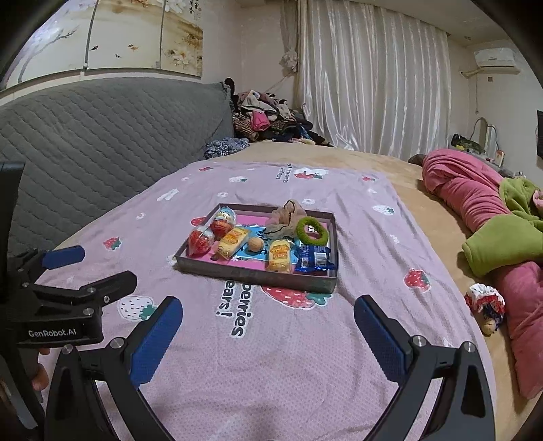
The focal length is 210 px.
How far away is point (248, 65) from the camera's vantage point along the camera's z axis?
82.16 inches

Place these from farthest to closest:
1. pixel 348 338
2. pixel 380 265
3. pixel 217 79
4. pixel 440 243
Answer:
1. pixel 217 79
2. pixel 440 243
3. pixel 380 265
4. pixel 348 338

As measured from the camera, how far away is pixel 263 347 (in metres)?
0.247

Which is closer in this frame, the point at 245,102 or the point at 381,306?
the point at 381,306

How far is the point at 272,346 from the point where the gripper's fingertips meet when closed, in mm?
159

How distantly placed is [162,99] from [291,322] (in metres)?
1.216

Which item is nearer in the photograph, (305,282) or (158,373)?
(158,373)

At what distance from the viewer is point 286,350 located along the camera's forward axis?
0.795ft

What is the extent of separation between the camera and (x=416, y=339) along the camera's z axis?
0.065 metres

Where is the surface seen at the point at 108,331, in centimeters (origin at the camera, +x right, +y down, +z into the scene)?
(-26.2, 15.3, 23.8)

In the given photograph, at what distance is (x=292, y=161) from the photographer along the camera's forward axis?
1.058 m

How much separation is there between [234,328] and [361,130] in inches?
104.63

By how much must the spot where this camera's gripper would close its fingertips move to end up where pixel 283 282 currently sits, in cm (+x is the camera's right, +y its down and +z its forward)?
(2.2, 3.9, 21.9)

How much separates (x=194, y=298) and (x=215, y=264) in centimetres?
7.2

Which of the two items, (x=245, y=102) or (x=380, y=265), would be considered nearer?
(x=380, y=265)

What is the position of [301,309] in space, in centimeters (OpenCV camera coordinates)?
(5.0, 11.2, 30.8)

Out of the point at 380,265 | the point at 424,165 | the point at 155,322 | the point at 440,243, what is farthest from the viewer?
the point at 424,165

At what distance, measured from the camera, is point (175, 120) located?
3.187 ft

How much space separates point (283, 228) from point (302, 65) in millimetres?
2575

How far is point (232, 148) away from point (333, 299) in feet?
4.120

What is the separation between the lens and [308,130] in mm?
2055

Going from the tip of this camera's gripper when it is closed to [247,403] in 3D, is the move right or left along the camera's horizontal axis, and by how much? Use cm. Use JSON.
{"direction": "left", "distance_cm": 2.5}

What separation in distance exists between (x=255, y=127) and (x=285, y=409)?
1889 millimetres

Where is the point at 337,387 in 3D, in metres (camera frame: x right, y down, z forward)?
(0.082, 0.179, 0.192)

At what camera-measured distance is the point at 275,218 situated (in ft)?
1.579

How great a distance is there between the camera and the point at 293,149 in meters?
1.385

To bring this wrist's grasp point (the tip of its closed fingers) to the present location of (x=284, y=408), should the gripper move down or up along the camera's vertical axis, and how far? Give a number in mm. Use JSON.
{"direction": "down", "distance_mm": 154}
